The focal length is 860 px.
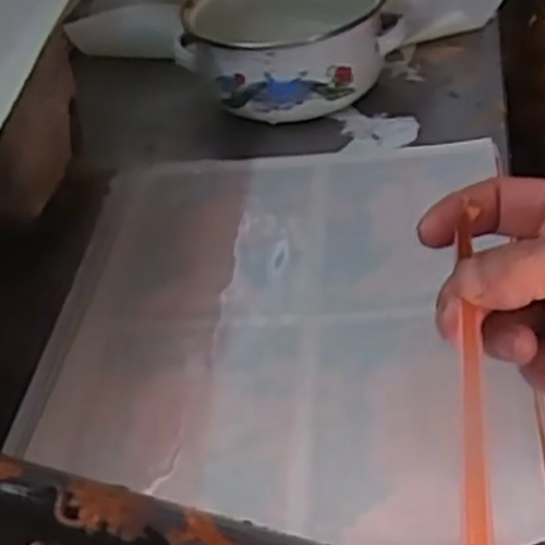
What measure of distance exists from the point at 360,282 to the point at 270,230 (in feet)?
0.212

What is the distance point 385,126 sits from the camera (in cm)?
55.1

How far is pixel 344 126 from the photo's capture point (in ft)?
1.836

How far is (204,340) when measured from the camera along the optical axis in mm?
419

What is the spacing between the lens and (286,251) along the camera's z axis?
1.499 feet

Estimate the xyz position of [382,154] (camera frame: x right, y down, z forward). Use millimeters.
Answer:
(69, -73, 527)

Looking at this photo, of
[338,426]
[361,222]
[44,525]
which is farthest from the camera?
[361,222]

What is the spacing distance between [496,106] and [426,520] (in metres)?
0.320

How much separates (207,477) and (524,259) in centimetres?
15.8

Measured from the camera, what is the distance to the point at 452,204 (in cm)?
31.2

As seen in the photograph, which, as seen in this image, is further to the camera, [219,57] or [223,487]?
[219,57]

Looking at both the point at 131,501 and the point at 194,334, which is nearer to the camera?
the point at 131,501

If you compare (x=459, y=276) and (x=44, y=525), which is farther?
(x=459, y=276)

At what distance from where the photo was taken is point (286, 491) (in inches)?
13.37

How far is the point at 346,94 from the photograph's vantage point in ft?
1.825

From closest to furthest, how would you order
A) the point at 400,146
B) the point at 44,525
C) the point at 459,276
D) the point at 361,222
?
the point at 44,525 → the point at 459,276 → the point at 361,222 → the point at 400,146

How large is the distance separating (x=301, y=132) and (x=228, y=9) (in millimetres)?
111

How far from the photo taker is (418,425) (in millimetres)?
359

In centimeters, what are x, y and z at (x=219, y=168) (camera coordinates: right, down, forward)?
(-3.2, -6.5, 53.5)

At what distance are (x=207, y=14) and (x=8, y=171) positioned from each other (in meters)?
0.194

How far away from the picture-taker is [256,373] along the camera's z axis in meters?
0.398

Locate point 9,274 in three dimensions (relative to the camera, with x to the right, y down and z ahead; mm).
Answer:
(-149, 1, 503)

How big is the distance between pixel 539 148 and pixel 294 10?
658 millimetres
